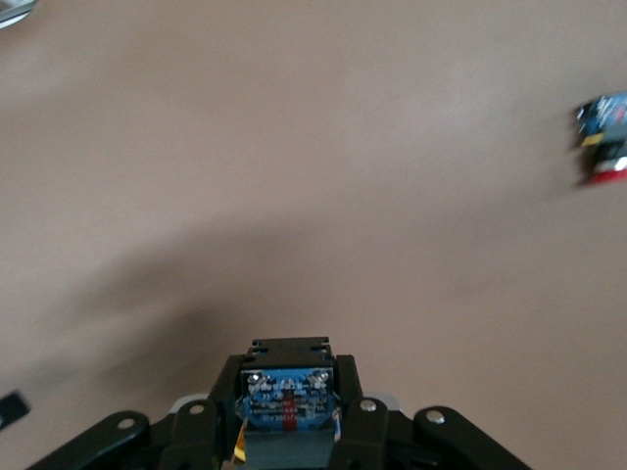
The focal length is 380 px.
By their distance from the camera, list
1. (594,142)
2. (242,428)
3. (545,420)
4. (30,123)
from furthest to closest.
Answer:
(545,420) → (30,123) → (594,142) → (242,428)

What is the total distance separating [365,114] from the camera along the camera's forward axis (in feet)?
1.213

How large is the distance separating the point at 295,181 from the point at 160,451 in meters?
0.299

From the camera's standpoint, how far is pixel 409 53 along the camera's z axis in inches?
14.19

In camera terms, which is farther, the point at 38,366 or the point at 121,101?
the point at 38,366

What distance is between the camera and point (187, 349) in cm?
40.8

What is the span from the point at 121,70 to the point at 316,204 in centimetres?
23.1

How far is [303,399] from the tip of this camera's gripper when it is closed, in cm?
3.1

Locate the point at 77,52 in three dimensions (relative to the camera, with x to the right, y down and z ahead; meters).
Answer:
(-0.232, -0.180, 0.366)

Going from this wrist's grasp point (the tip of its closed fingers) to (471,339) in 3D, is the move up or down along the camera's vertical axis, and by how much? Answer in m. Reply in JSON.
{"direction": "down", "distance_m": 0.050}

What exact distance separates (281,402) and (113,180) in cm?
33.6

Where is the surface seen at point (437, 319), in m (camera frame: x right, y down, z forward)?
(0.128, 0.088, 0.399)

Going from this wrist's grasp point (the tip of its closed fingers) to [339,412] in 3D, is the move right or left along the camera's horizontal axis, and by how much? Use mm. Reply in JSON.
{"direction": "right", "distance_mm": 19}

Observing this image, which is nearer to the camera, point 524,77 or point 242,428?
point 242,428

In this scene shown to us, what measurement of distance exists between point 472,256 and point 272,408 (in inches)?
12.29

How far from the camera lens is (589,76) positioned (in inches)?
14.16

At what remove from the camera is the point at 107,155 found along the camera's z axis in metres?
0.379

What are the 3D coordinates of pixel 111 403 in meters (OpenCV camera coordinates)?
(-0.228, 0.187, 0.419)

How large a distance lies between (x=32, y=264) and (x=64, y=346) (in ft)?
0.309

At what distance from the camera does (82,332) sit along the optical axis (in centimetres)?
40.8

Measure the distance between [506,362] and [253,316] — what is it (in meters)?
0.276

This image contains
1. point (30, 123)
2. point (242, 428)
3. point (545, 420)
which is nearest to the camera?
point (242, 428)

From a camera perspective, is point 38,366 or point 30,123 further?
point 38,366

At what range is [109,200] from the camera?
1.265 ft

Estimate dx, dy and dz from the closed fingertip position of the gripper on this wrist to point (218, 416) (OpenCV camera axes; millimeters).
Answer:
(-19, -4, -46)

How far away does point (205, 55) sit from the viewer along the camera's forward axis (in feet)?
1.194

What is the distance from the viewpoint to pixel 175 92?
0.369 metres
